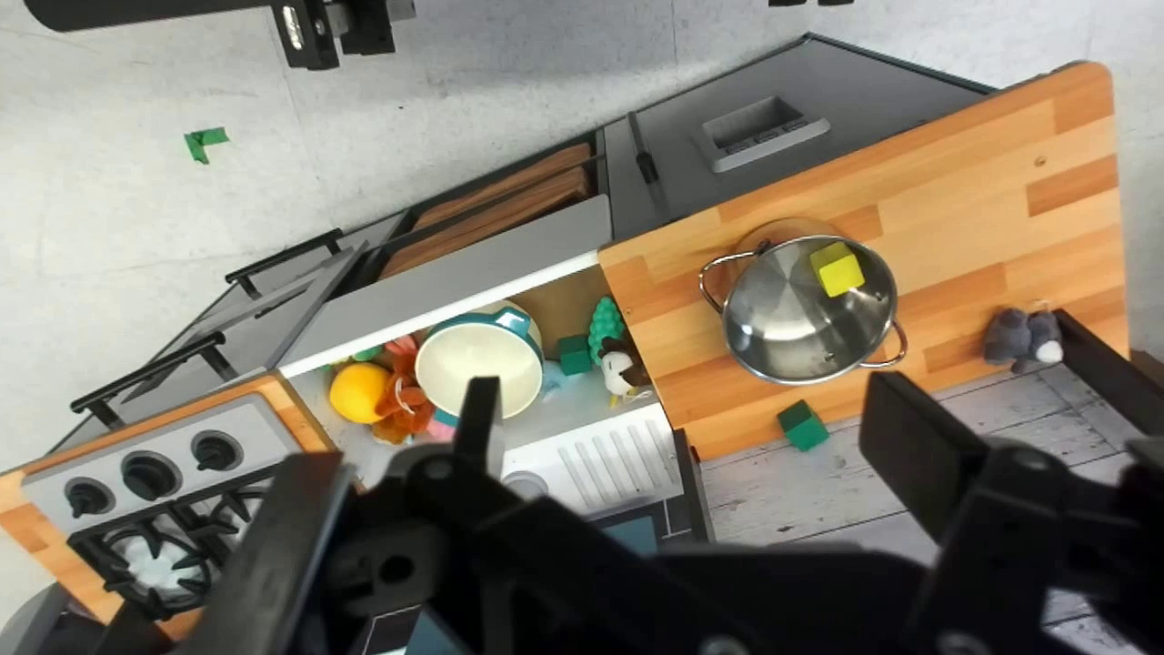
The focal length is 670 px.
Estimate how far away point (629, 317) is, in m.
0.602
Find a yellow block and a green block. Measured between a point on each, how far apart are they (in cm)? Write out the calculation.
Yellow block: pixel (834, 260), depth: about 54.0 cm
Green block: pixel (802, 426), depth: about 63.0 cm
Difference in the image plane: about 14.7 cm
Depth difference = 63.0 - 54.0 = 9.0 cm
Straight-line distance = sqrt(difference in the image plane^2 + depth difference^2) = sqrt(14.7^2 + 9.0^2) = 17.2 cm
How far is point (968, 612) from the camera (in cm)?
7.2
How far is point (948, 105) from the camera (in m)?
0.561
